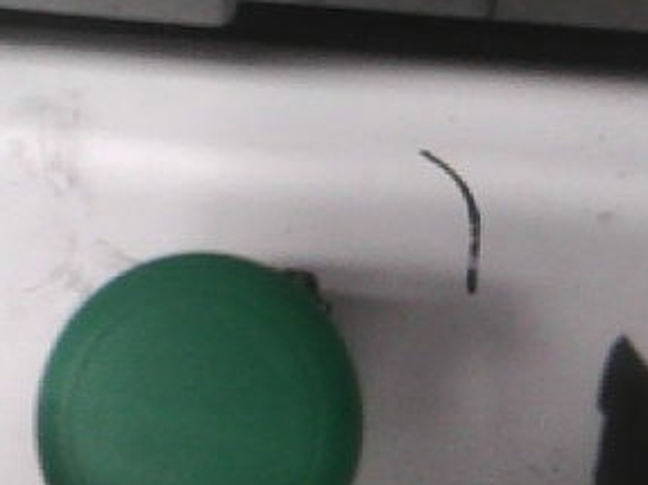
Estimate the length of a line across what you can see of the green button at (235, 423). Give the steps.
Physical size ≈ 3.8 cm
Endpoints: (39, 423), (361, 423)
Size in pixels = 361 - 39 = 322 px
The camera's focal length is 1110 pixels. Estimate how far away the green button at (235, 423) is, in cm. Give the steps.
Distance from the camera = focal length · physical size / size in pixels = 1110 · 3.8 / 322 = 13.1 cm
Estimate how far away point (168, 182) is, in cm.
21.3
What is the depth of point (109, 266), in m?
0.210
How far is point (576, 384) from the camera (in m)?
0.201
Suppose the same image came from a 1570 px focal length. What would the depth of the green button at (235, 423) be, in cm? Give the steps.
Distance from the camera = focal length · physical size / size in pixels = 1570 · 3.8 / 322 = 18.5 cm
